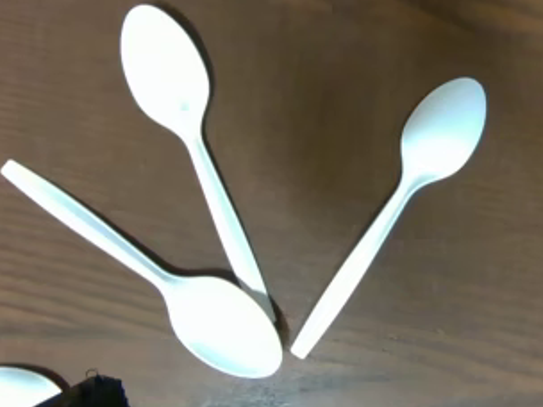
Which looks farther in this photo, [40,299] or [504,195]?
[40,299]

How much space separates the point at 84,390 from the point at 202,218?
21.4cm

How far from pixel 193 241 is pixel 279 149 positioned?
2.49 inches

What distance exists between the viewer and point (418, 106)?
0.296 m

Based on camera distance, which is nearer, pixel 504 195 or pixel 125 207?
pixel 504 195

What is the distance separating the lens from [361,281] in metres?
0.292

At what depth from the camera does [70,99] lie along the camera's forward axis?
1.047 feet

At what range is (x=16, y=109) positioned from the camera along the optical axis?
0.322 metres

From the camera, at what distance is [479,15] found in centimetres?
29.8

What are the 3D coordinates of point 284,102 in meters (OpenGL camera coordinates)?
(0.008, 0.052, -0.306)

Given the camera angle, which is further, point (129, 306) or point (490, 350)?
point (129, 306)

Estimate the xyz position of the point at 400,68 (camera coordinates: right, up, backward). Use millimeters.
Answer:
(68, 71, -300)

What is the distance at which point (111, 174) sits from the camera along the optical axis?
0.313 metres

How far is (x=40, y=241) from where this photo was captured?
0.314 meters

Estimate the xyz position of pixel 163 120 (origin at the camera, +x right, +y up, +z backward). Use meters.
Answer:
(-0.052, 0.042, -0.308)

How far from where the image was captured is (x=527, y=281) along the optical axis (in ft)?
0.923

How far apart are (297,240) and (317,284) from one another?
2.5 centimetres

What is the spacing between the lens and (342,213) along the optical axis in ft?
0.973

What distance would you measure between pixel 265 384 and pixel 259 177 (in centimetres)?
10.3

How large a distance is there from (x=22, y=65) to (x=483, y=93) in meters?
0.236

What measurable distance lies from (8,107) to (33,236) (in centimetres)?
6.6
